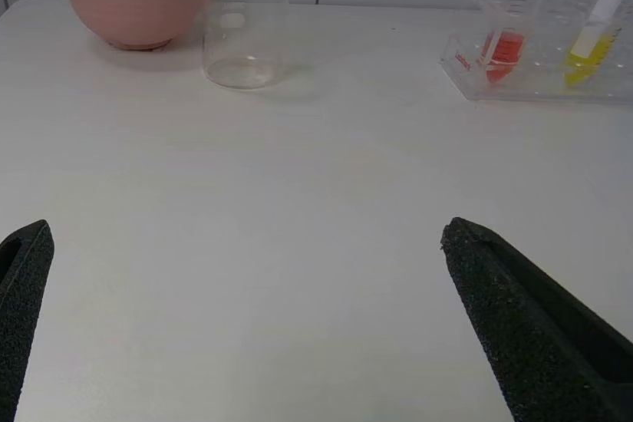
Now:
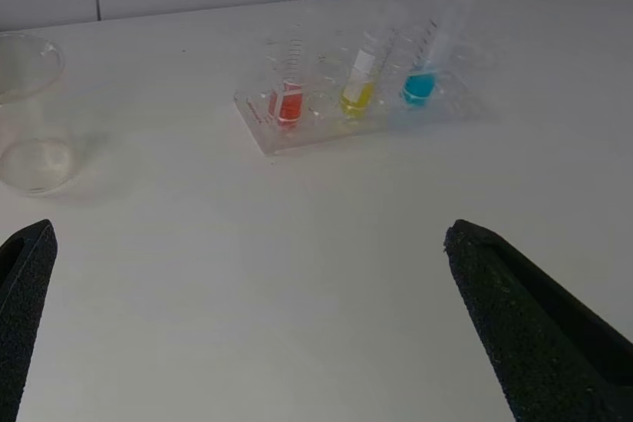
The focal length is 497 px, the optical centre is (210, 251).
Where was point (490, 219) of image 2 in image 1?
out of view
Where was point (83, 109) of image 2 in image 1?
[292, 44]
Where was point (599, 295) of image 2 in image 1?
out of view
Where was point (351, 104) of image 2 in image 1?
[580, 61]
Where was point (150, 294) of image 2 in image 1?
[332, 167]
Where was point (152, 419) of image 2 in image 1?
[316, 253]
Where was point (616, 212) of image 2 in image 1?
out of view
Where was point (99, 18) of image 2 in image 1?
out of view
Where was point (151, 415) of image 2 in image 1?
[316, 250]
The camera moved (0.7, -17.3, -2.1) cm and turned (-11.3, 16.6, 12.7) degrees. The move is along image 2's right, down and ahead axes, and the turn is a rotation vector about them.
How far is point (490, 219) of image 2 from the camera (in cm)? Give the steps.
Match in image 1: out of view, so can't triangulate
Depth by eye: about 44.6 cm
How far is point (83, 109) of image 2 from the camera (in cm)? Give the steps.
Match in image 1: (292, 44)
Lens distortion: small
With the camera's turn undone = (292, 44) rotated by (11.3, -16.6, -12.7) degrees = (83, -84)
Disparity in y = -84 - 109 = -193 px
Pixels from centre = -84 - 251 = -335 px
Depth = (focal length * move down - pixels from centre * move ahead) / disparity = (497 * (-17.3) - (-335) * (-2.1)) / (-193) = (-8598.1 - 703.5) / (-193) = -9301.6 / (-193) = 48.2 cm
